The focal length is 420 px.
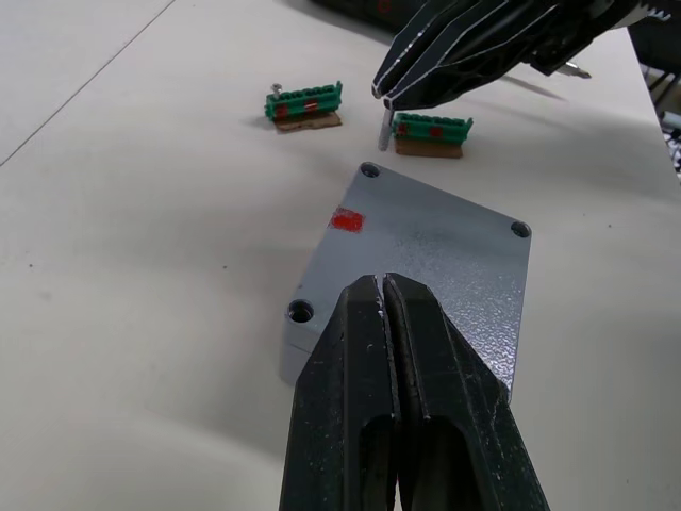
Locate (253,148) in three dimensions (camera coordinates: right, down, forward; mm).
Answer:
(-47, -58, 226)

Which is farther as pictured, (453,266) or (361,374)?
(453,266)

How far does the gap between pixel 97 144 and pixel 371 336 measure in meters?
0.200

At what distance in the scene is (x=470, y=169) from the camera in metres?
0.247

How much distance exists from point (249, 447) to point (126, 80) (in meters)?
0.215

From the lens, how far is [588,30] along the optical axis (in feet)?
0.491

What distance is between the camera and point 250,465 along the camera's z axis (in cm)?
13.2

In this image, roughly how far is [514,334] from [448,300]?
0.022 m

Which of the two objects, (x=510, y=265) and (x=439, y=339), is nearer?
(x=439, y=339)

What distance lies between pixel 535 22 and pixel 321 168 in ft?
0.399

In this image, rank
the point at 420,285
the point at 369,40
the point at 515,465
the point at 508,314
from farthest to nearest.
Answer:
the point at 369,40, the point at 508,314, the point at 420,285, the point at 515,465

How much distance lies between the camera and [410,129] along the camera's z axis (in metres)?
0.239

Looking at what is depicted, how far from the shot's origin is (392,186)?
150mm

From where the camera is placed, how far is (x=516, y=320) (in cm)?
12.9

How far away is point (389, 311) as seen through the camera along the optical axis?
83 millimetres

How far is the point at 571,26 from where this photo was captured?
5.75 inches

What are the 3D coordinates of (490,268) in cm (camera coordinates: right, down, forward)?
(4.9, 0.5, 13.8)

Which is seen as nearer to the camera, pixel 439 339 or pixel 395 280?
pixel 439 339

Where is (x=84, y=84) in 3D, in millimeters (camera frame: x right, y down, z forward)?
(-145, -96, 232)

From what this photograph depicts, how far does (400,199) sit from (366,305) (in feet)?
0.241

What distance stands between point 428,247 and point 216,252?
0.092m

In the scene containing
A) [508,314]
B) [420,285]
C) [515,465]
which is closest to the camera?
[515,465]

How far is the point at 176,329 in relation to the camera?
6.15 inches
